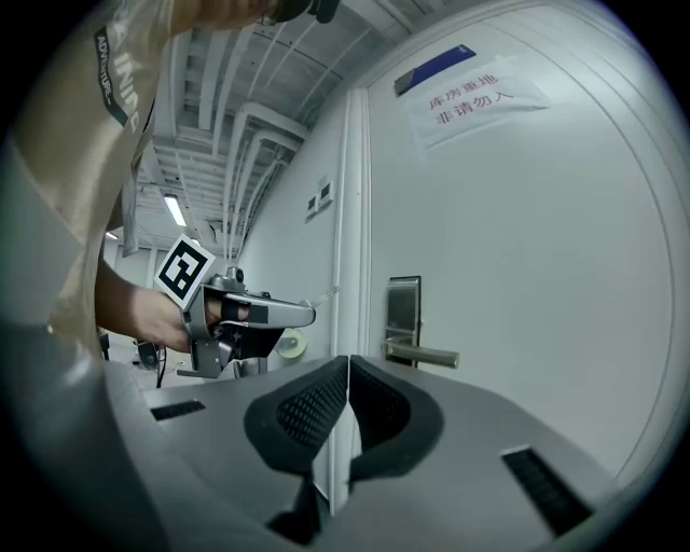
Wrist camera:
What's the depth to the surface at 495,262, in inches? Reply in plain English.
7.6 inches or so.
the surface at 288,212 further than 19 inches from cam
Yes
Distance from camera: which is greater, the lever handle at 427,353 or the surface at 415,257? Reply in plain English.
The surface at 415,257, I'd say.
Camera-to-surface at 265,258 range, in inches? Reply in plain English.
The depth is 52.3 inches.
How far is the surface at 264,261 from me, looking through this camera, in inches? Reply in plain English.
Estimated at 53.4 inches.
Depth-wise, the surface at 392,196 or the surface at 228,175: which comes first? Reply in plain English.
The surface at 392,196.
